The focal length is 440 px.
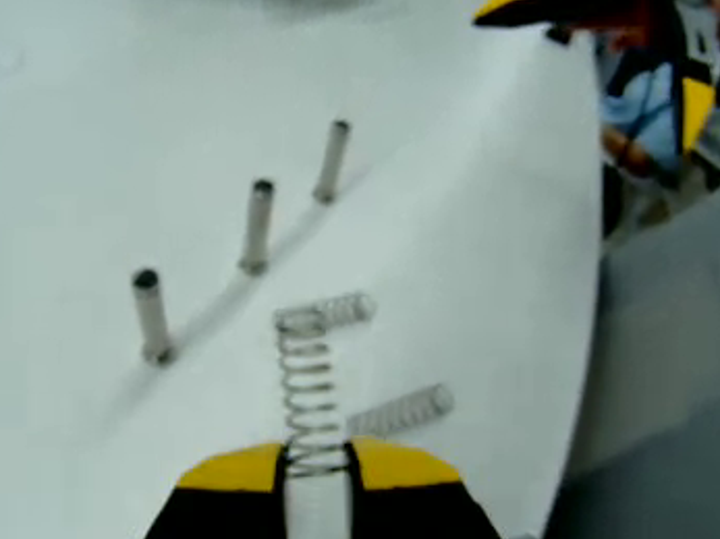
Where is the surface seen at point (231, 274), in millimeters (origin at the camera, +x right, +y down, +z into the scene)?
(-70, 3, 236)

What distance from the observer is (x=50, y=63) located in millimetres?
333

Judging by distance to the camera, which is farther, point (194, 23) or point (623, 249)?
point (194, 23)

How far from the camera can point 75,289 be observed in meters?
0.199

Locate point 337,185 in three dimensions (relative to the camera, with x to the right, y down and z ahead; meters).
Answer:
(-0.016, -0.060, 0.310)

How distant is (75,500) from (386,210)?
0.256 meters

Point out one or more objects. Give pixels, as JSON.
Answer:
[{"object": "held spring", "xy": [312, 384]}]

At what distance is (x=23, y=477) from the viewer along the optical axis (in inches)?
5.21

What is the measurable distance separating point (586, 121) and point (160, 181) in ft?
1.879

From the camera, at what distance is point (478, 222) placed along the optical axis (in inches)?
12.79

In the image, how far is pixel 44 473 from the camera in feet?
0.452

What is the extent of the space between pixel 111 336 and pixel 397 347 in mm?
148

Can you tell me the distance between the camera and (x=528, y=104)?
0.525 m

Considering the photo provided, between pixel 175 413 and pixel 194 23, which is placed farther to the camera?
pixel 194 23

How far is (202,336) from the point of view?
207 millimetres

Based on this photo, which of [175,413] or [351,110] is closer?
[175,413]

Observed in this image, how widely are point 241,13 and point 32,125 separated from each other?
349mm

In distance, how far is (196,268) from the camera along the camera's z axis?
0.231m
